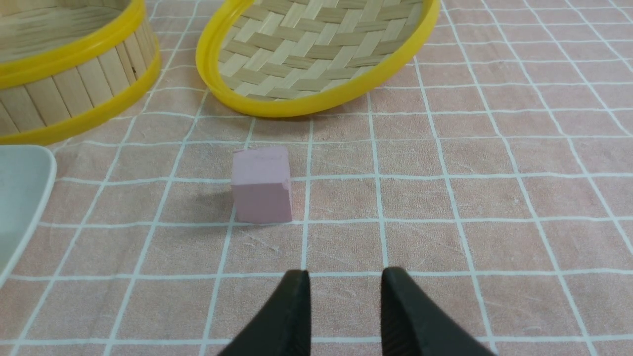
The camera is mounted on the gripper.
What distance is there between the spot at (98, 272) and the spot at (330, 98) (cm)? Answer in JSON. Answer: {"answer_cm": 19.2}
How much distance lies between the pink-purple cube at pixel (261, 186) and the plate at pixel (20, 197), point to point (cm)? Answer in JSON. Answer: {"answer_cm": 16.8}
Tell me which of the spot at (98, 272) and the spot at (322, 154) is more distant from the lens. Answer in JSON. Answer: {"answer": "spot at (322, 154)"}
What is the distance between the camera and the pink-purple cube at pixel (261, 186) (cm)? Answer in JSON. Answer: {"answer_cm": 26.1}
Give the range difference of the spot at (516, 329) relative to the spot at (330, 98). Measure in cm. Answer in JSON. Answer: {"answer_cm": -10.5}
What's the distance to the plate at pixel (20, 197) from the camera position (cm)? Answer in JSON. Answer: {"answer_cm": 29.7}
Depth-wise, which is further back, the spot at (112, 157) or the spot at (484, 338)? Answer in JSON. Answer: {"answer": "spot at (112, 157)"}
